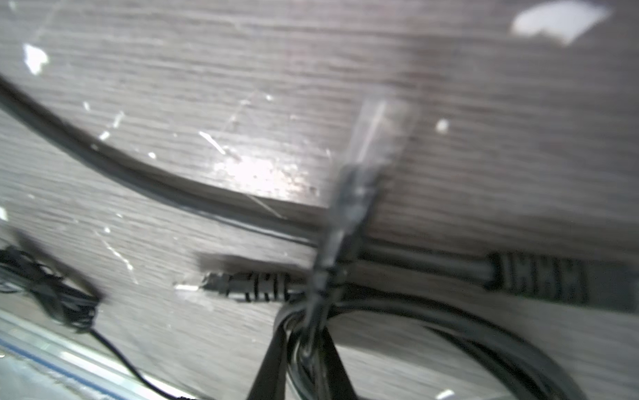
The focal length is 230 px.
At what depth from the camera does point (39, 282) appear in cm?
11.6

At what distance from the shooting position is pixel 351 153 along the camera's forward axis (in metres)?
0.061

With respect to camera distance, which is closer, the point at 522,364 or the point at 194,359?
the point at 522,364

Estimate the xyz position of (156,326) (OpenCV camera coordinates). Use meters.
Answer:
(-0.095, 0.069, 0.129)

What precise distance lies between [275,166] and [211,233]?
0.129 feet

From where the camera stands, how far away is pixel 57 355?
7.68 inches

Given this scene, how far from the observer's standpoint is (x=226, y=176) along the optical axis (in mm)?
73

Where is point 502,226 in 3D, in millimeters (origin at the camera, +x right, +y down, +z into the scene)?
(46, 6, 62)

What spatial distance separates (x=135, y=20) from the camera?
0.058 meters

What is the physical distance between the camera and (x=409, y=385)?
0.321 feet

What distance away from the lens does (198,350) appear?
0.129 metres

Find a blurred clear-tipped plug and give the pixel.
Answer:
(367, 148)

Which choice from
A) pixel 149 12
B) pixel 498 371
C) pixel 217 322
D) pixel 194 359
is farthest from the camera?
pixel 194 359

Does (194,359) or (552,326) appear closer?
(552,326)

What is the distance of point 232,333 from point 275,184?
0.278ft

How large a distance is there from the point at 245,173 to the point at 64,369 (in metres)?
0.307

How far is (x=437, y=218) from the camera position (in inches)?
2.53

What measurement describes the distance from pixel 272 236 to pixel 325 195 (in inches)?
0.92
